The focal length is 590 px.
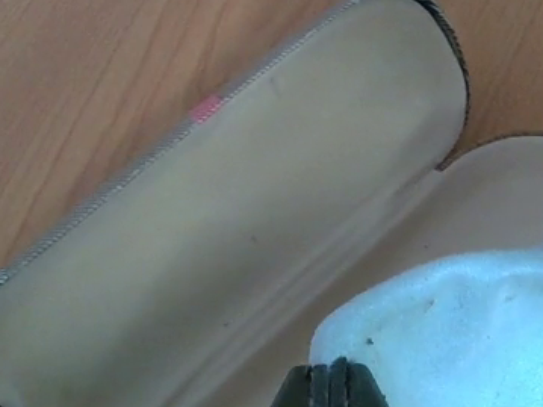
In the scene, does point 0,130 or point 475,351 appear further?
point 0,130

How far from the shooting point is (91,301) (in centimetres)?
16.6

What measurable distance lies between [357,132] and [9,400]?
0.120 metres

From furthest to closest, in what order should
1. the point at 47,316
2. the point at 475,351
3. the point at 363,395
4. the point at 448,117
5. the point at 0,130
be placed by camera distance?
the point at 0,130
the point at 448,117
the point at 47,316
the point at 475,351
the point at 363,395

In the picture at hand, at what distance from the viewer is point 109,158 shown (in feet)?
0.703

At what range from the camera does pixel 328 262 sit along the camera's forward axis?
0.186 meters

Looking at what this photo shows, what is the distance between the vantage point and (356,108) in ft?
0.582

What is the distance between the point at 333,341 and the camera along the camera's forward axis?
96 millimetres

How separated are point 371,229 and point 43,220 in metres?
0.113

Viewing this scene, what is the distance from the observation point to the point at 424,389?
0.103 meters

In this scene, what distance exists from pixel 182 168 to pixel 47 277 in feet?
0.146

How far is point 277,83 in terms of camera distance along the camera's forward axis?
0.547 feet

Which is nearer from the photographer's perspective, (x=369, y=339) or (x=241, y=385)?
(x=369, y=339)

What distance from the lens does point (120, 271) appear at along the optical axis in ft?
0.554

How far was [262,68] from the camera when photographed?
16.4 cm

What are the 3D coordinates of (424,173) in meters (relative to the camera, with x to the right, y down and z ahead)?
(0.049, -0.010, 0.185)

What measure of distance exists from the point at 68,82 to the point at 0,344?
0.110 m

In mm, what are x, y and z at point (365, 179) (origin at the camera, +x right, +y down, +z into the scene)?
(30, -8, 185)

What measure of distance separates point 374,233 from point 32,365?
103mm

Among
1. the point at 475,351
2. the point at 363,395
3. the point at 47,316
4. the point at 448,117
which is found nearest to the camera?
the point at 363,395

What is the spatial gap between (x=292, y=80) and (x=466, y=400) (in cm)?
9.8

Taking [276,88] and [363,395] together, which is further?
[276,88]

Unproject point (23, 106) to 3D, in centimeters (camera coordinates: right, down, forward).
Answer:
(-9.3, -3.6, 22.8)
